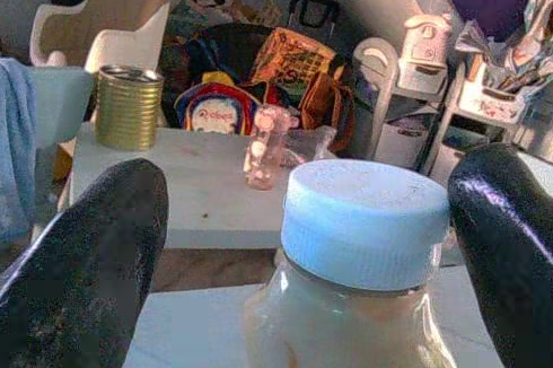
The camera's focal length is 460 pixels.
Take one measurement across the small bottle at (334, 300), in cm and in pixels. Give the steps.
Actual span ~ 4.1 cm
Endpoints: (248, 300), (430, 300)
Span in the image = 430 - 248 = 182 px
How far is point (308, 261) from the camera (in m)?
0.086
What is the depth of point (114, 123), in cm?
103.7
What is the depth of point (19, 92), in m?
0.855
